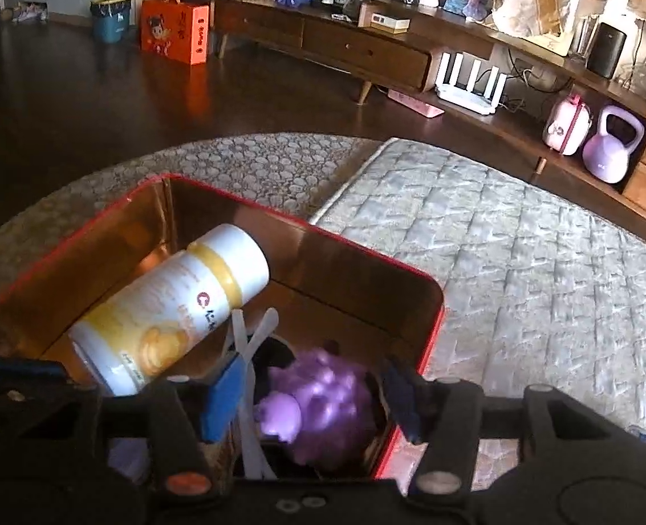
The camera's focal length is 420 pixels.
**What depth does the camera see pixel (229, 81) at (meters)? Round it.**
1.83 meters

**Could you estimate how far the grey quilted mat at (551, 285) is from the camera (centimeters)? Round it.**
32 centimeters

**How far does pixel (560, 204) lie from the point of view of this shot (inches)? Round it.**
16 inches

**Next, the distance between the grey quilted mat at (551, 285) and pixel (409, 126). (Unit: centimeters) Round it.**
149 centimeters

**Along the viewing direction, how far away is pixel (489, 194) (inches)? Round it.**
15 inches

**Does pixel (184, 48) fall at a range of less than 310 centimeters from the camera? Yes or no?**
yes

